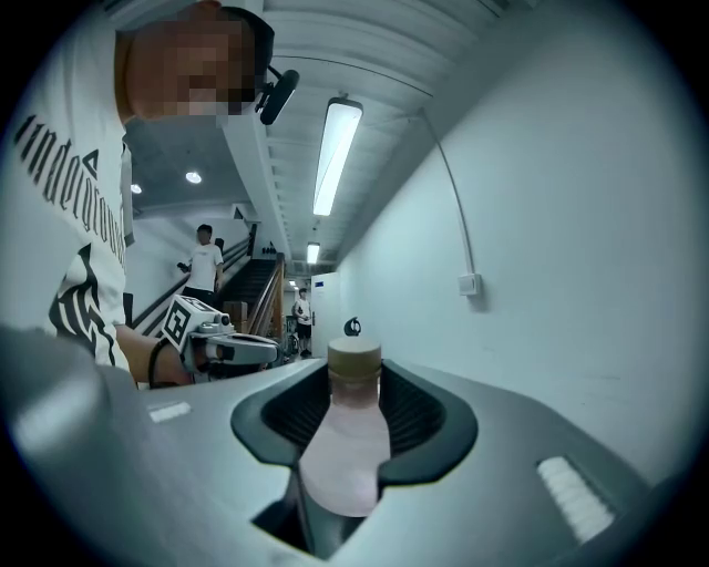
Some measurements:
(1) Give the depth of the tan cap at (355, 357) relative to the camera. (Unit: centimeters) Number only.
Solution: 8.7
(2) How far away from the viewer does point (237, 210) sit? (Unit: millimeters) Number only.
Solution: 5303
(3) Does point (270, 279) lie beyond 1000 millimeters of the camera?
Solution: Yes.
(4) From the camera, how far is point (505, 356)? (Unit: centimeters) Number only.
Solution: 48.0
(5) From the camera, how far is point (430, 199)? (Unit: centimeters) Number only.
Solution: 94.4
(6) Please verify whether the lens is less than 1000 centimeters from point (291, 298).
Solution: Yes.
